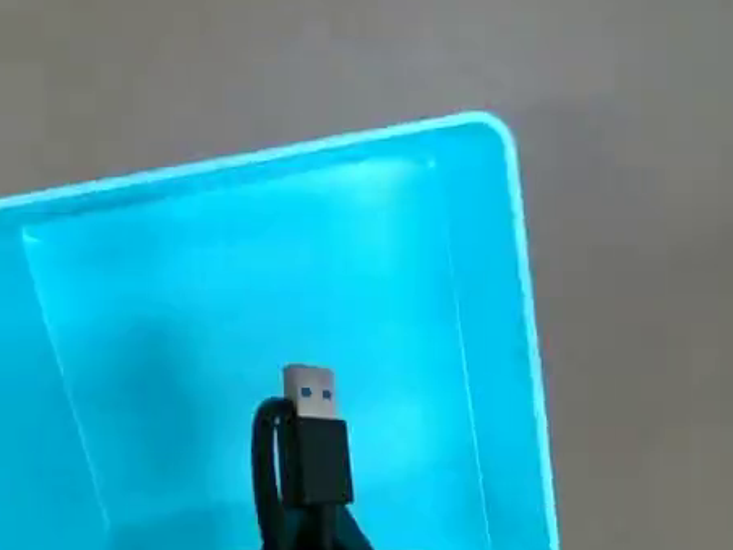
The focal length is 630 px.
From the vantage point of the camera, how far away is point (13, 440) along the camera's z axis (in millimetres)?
284

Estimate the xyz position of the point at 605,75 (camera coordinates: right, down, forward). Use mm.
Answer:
(122, -101, 324)

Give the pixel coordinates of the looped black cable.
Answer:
[271,469]

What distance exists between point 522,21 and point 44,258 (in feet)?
0.887

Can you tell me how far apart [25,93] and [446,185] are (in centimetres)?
21.2

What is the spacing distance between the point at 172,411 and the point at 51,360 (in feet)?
0.224

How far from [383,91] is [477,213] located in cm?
8.5

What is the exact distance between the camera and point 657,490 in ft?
1.209

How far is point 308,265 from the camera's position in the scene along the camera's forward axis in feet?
1.086

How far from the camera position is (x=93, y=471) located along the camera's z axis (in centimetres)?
34.4

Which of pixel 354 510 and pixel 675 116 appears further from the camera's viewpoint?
pixel 354 510

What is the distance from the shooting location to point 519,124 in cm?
32.5

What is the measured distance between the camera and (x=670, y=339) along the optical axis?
0.352 meters

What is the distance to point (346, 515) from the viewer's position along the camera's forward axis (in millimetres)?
136

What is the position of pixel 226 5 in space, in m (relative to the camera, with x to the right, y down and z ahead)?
(-0.068, -0.129, 0.305)

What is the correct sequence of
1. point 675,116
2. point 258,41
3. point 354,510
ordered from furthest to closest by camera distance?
point 354,510
point 675,116
point 258,41

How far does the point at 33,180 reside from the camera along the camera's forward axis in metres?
0.312

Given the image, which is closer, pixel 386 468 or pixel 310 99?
pixel 310 99
